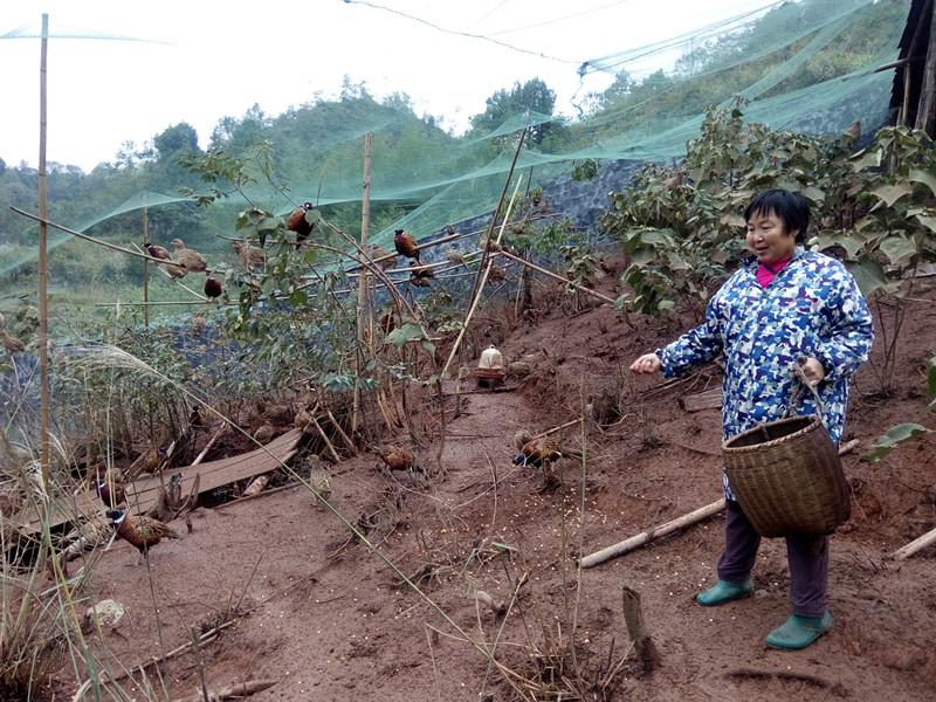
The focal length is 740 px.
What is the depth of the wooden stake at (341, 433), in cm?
403.5
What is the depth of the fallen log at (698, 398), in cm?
386.7
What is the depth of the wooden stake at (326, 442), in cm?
394.9
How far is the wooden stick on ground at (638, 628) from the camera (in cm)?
186.3
